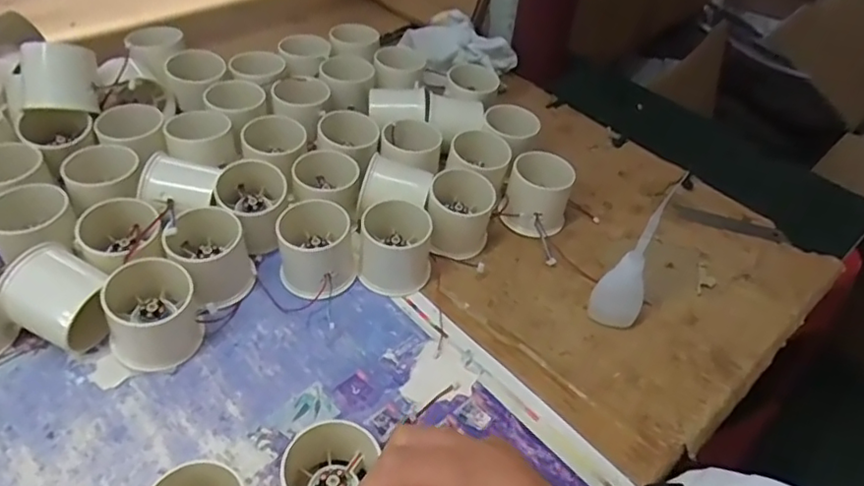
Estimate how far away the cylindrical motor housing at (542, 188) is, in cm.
49.6
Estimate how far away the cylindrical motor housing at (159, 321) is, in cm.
38.4
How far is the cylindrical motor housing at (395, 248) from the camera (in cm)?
44.1
